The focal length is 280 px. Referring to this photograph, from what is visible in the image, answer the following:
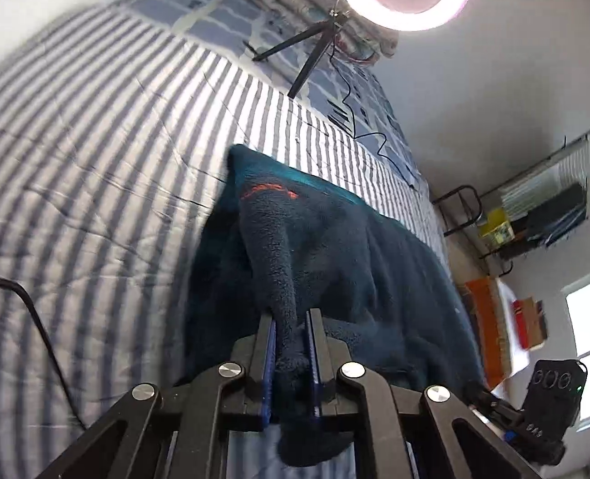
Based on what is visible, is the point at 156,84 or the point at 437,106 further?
the point at 437,106

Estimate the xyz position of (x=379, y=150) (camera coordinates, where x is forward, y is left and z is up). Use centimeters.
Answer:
(70.3, -22.9, 23.9)

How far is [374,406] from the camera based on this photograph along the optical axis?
6.1 centimetres

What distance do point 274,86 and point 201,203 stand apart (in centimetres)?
34.4

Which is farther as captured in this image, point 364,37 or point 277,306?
point 364,37

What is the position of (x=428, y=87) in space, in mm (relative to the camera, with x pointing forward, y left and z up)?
(1387, -818, 934)

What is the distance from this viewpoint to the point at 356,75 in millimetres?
1024

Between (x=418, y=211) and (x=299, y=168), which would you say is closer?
(x=299, y=168)

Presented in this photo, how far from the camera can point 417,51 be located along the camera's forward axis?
1.193m

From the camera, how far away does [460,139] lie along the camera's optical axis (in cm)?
168.8

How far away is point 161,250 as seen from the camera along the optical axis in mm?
213

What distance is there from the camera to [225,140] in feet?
1.048

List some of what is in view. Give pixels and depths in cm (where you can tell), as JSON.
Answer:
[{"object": "tripod", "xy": [314, 60], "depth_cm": 45.9}, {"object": "striped bed cover", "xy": [61, 162], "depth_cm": 16.9}, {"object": "black cable", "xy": [33, 317]}, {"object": "dark teal fleece garment", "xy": [333, 249]}]

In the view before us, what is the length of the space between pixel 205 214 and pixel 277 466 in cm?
24.7

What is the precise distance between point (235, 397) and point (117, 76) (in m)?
0.350

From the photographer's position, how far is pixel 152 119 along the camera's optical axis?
10.02 inches

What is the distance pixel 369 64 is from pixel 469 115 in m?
1.030

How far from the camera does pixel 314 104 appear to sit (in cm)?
57.7
